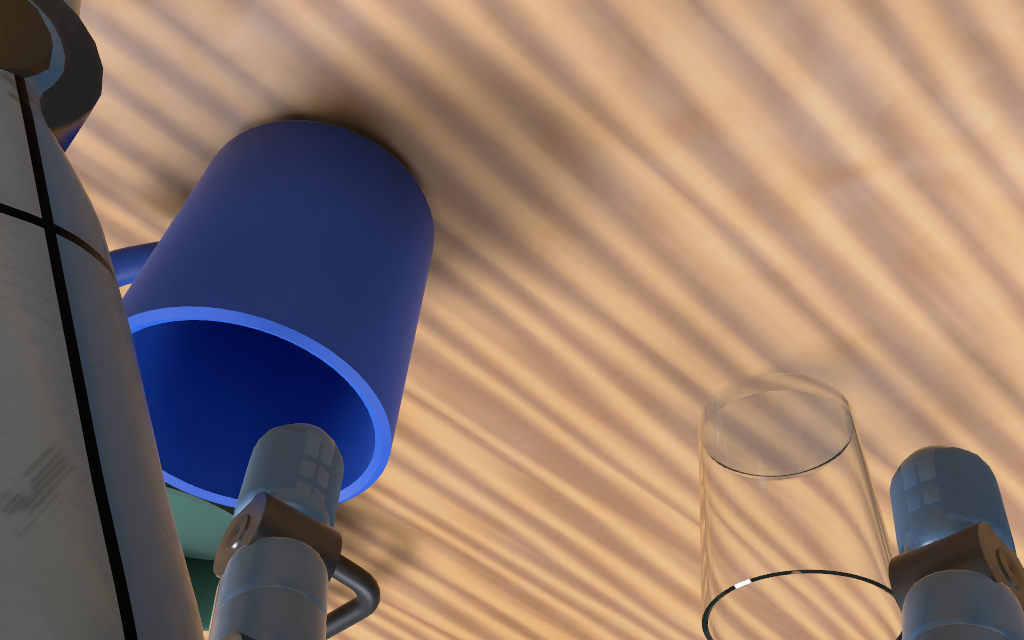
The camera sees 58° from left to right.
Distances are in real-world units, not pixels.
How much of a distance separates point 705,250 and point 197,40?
15.9cm

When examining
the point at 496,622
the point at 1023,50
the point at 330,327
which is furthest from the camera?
the point at 496,622

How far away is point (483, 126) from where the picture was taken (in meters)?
0.263

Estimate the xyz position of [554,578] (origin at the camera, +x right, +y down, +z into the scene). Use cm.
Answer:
(1.9, 11.7, 42.1)

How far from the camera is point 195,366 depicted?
0.878ft

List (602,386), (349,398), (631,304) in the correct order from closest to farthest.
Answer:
(349,398) → (631,304) → (602,386)

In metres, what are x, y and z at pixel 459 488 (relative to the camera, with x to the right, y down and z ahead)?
(-0.022, 0.069, 0.381)

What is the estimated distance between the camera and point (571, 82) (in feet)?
0.823

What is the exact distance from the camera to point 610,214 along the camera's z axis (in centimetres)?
28.0

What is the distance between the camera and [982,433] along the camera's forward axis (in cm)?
32.9

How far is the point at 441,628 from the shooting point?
1.515 feet

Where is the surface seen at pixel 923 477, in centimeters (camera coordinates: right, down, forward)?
(7.3, 2.8, 16.4)

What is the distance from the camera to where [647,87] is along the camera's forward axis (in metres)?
0.250

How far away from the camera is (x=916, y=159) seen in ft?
0.843

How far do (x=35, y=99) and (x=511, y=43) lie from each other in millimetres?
194

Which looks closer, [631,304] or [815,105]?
[815,105]

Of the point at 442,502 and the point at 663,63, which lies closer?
the point at 663,63

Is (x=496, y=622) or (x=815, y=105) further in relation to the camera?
(x=496, y=622)

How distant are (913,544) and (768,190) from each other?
13.5cm

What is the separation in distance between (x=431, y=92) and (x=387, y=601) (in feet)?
0.916

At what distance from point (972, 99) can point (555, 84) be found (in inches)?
4.31

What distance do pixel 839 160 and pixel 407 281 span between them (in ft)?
0.410

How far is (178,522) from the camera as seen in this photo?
40.9 cm
